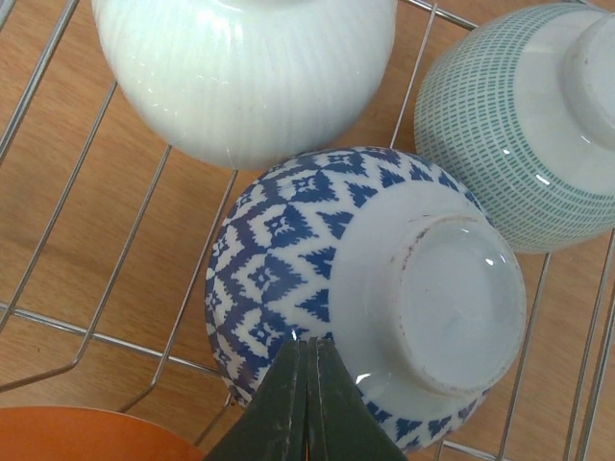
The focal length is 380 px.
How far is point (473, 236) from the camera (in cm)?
9.5
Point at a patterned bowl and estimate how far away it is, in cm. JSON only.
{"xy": [359, 247], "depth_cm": 9.6}
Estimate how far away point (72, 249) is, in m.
0.170
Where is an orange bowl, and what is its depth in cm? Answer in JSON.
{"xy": [35, 432], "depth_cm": 7.9}
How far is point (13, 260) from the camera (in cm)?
16.6
